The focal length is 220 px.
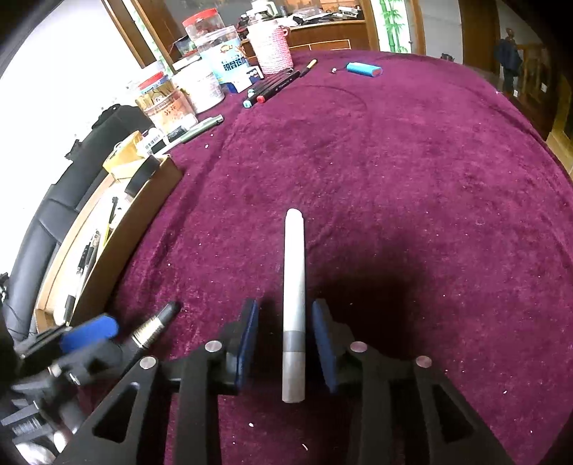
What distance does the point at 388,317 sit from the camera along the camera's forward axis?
11.2 centimetres

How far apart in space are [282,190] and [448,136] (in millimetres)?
202

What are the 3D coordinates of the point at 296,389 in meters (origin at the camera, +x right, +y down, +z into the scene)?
(0.006, 0.084, 0.096)

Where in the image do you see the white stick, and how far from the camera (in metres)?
(294, 287), 0.127 metres

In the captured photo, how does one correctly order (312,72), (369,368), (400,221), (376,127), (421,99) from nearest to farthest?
(369,368) < (400,221) < (376,127) < (421,99) < (312,72)

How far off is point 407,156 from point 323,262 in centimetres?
13.3

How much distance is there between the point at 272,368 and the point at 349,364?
63 mm

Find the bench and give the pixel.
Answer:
(412,161)

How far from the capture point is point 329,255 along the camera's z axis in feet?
0.476

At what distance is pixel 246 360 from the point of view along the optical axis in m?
0.077

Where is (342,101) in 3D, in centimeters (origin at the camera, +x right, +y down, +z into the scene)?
(8.0, -18.9, 26.7)

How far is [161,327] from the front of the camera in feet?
0.448

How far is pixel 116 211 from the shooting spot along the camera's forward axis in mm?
244

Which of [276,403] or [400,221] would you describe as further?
[400,221]

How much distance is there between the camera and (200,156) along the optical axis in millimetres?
274

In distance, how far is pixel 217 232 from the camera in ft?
0.605

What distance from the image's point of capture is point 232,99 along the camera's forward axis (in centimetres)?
38.7

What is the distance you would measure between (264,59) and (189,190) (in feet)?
1.278

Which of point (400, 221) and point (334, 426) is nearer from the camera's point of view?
point (334, 426)
